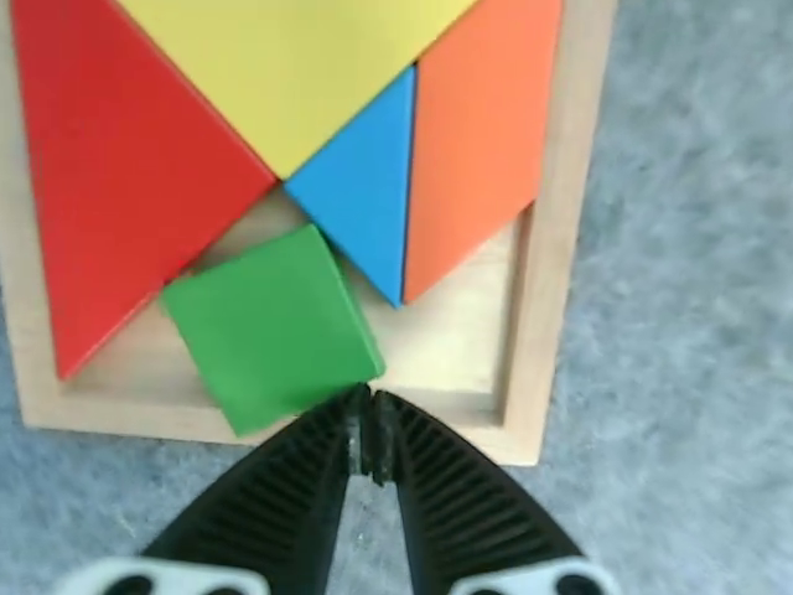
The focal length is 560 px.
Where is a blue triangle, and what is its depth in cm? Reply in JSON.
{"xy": [366, 200], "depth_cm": 11.0}
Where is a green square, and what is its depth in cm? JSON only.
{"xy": [267, 327], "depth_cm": 11.9}
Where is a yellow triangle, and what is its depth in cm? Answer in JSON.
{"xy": [286, 63], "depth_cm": 10.3}
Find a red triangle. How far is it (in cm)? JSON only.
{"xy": [118, 186], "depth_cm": 11.0}
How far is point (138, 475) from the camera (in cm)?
14.3
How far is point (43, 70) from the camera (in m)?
0.104
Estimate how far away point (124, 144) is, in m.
0.108
